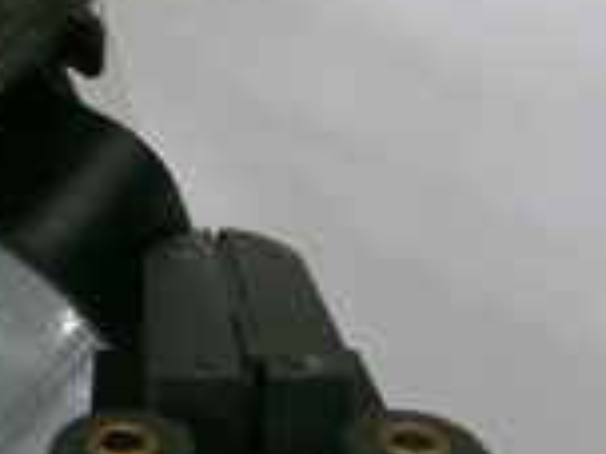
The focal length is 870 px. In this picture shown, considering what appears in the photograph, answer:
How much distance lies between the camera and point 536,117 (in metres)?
0.185

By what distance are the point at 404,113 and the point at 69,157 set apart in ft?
0.354

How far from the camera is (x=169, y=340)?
7.7cm

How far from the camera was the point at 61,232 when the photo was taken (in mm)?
88

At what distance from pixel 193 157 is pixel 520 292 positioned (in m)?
0.069

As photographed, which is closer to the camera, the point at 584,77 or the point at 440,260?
the point at 440,260

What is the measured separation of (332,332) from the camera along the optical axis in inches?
3.25

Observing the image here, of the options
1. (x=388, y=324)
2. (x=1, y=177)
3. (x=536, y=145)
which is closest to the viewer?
(x=1, y=177)

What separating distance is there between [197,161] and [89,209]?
0.305ft

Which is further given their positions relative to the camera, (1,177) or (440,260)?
(440,260)

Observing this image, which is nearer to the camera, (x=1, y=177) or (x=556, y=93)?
(x=1, y=177)

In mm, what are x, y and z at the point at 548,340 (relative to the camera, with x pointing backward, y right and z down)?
(-158, 41, 20)

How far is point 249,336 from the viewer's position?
81 mm

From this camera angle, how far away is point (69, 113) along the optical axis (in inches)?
3.59

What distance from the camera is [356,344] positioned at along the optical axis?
0.520ft

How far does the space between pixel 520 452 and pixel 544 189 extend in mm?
53

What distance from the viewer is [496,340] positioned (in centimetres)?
15.8

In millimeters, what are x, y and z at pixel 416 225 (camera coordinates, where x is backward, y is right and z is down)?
(-172, 21, 0)

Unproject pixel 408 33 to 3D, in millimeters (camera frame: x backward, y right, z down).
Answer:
(-199, 22, -42)

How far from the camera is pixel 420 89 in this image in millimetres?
190

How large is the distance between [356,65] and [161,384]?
0.133 m

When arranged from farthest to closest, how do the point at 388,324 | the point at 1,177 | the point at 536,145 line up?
the point at 536,145 > the point at 388,324 > the point at 1,177

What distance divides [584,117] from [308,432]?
12.8cm
